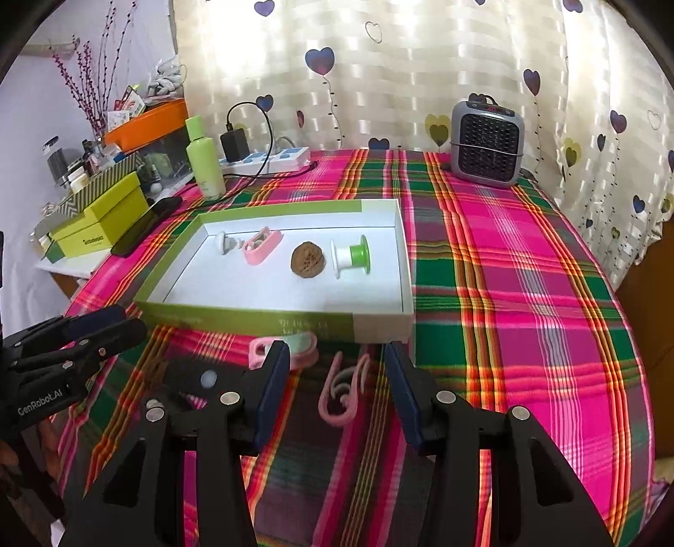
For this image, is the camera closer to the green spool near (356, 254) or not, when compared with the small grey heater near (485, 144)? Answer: Yep.
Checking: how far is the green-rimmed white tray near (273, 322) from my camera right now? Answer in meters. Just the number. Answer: 0.175
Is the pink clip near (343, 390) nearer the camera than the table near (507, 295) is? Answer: Yep.
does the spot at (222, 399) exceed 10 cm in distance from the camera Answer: Nope.
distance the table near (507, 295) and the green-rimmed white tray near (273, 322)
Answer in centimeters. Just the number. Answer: 19.6
